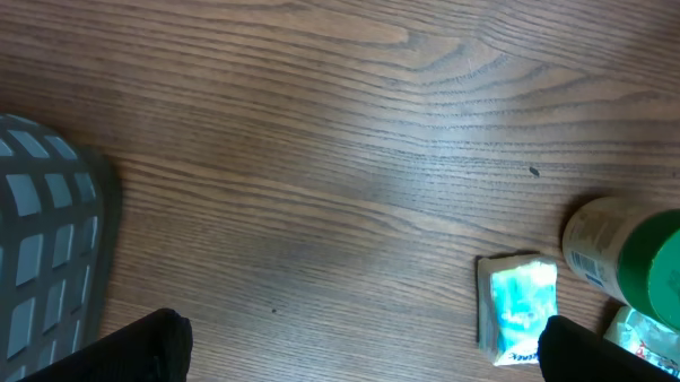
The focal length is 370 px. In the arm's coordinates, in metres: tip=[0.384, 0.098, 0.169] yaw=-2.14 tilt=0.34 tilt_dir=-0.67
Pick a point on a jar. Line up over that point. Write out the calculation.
Jar: pixel (641, 245)
Going straight down, the gripper lands at: (353, 219)
Gap right in the image ≈ 0.158 m
Gap up in the image ≈ -0.002 m
Image right, in the arm's axes = (cos(yaw), sin(yaw)) = (cos(-2.14), sin(-2.14)) = (-0.539, -0.842)
Image up, in the arm's axes = (-sin(yaw), cos(yaw)) = (0.842, -0.539)
Move = gap right × image right + gap up × image up = 0.158 × (-0.539, -0.842) + (-0.002) × (0.842, -0.539) = (-0.087, -0.132) m
Goal = tip + move = (0.384, 0.098) + (-0.087, -0.132) = (0.297, -0.034) m
Length of the move = √((-0.087)² + (-0.132)²) = 0.158 m
Lined up already (within 0.02 m)? 0.158 ≥ 0.02, so no
